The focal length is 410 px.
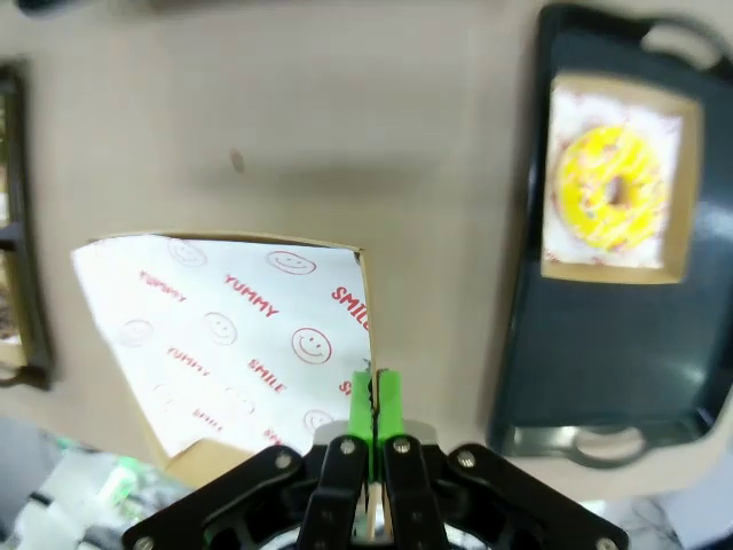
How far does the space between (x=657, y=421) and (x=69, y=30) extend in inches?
28.97

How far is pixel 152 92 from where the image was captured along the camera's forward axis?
0.30 meters

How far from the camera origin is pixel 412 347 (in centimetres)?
35.2

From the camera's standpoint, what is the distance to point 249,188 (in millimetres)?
319

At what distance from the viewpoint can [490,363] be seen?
351 mm

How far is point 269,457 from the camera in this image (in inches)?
3.82

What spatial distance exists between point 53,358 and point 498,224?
0.52 meters

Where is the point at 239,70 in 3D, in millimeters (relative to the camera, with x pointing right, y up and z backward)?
(-100, 169, -287)

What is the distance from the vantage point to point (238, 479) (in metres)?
0.09

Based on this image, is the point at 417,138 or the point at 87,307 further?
the point at 87,307

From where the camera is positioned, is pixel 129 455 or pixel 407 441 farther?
pixel 129 455

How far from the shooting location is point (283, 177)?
12.34 inches

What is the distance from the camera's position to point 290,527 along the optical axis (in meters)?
0.10

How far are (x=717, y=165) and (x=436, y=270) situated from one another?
0.936 ft

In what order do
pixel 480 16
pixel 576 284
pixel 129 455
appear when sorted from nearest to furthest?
pixel 480 16
pixel 576 284
pixel 129 455

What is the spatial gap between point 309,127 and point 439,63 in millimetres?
109

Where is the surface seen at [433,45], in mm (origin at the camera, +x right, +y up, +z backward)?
(49, 178, -271)

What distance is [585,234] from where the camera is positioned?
0.27m

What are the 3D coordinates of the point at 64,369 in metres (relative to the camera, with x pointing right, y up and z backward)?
(-0.369, -0.103, -0.405)

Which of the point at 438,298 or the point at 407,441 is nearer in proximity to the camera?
the point at 407,441

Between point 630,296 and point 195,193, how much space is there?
1.265ft

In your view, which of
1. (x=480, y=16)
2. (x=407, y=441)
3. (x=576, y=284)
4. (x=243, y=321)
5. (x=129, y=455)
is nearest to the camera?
(x=407, y=441)

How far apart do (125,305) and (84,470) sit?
653mm
